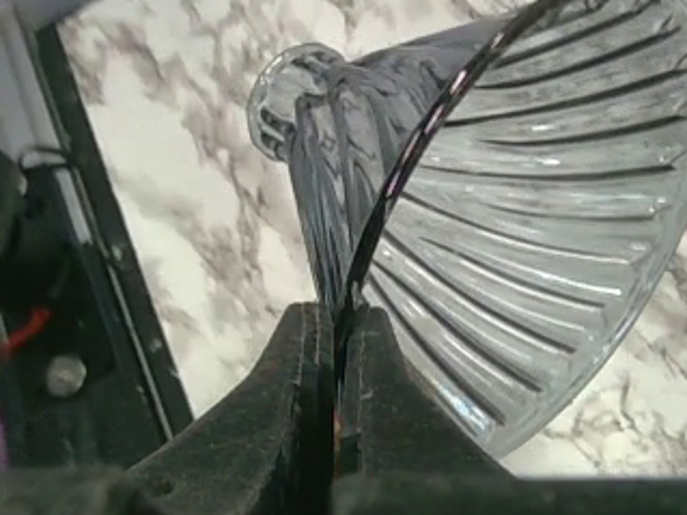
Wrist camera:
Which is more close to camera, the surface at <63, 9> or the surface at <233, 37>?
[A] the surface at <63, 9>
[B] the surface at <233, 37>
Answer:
[B] the surface at <233, 37>
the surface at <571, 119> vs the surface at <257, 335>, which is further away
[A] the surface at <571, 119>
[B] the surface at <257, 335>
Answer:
[B] the surface at <257, 335>
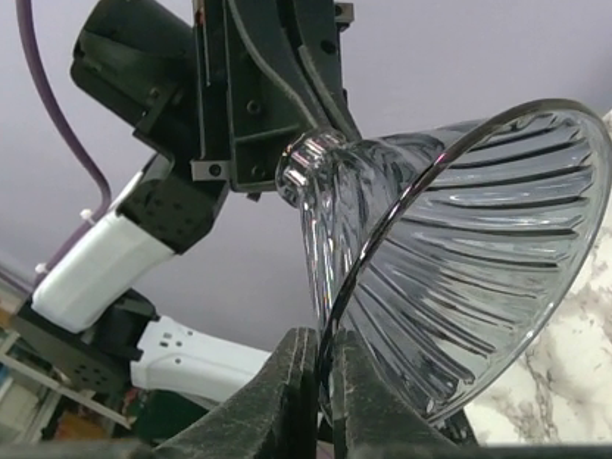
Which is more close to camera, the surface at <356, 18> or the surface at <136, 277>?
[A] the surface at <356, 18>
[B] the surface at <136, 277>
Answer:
[B] the surface at <136, 277>
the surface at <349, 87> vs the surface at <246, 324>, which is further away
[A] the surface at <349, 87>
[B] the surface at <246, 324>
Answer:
[B] the surface at <246, 324>
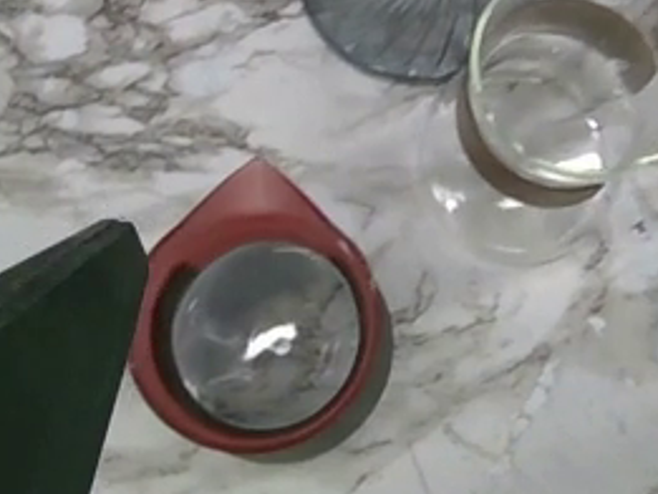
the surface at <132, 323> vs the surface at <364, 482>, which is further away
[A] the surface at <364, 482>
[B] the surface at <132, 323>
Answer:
[A] the surface at <364, 482>
